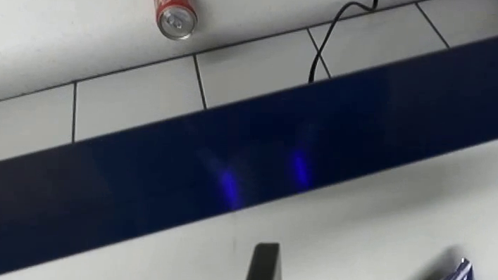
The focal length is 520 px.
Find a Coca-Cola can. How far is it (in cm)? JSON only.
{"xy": [175, 8], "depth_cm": 74.1}
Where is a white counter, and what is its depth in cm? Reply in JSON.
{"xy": [44, 11], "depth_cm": 76.8}
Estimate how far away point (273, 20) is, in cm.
86.0
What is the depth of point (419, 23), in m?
0.83
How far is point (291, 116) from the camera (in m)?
0.24
